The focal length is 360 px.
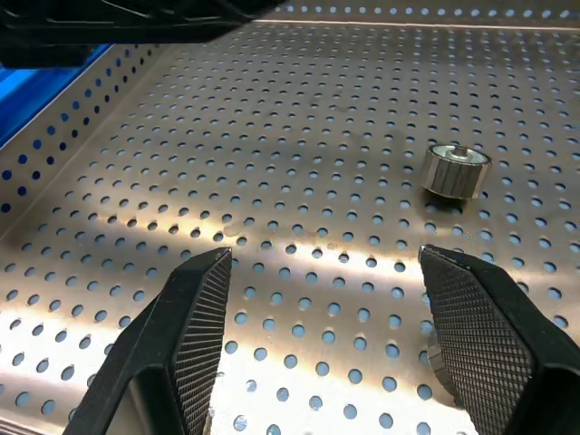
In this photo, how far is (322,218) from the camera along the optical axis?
22.8cm

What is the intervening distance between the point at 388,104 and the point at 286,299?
18.9cm

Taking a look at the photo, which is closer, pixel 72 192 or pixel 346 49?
pixel 72 192

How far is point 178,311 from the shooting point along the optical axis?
6.9 centimetres

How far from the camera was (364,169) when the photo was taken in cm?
25.1

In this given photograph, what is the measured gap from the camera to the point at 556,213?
21.7cm

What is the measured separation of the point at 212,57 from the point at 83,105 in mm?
139

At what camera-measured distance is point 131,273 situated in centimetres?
21.4

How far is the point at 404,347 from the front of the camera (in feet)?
0.576

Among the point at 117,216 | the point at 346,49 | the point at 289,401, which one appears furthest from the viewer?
the point at 346,49

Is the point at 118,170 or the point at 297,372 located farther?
the point at 118,170

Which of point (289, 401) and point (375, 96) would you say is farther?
point (375, 96)

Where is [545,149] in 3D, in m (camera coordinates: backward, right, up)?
(-0.250, 0.184, 0.048)

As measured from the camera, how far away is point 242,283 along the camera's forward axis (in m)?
0.205

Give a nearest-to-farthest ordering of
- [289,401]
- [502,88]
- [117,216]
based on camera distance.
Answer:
[289,401] < [117,216] < [502,88]

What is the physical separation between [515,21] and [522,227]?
252 millimetres

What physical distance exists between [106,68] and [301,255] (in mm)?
236

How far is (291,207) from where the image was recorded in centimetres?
23.5

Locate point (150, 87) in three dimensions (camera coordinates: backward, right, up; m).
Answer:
(-0.339, -0.128, 0.124)

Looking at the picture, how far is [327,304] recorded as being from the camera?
192 mm

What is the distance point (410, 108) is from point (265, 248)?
17.2 cm

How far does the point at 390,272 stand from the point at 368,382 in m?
0.061

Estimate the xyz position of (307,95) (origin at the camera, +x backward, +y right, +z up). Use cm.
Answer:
(-30.9, 1.9, 10.6)
